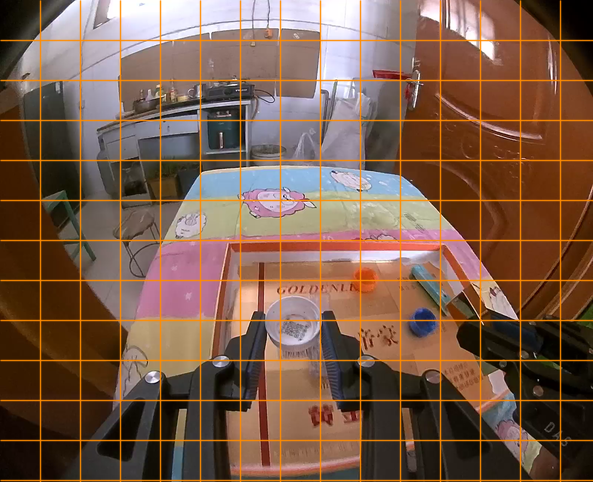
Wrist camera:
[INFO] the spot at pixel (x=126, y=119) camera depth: 103cm
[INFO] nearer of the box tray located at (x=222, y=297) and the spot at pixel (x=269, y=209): The box tray located at (x=222, y=297)
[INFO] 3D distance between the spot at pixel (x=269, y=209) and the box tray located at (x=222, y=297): 20cm
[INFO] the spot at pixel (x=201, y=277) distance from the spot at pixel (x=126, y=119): 166cm
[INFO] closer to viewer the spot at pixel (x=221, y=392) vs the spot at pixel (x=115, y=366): The spot at pixel (x=221, y=392)
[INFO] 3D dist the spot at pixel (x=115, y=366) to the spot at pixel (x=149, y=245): 130cm
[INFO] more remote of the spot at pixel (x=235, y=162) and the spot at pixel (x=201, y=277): The spot at pixel (x=235, y=162)
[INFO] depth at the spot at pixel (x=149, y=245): 122cm
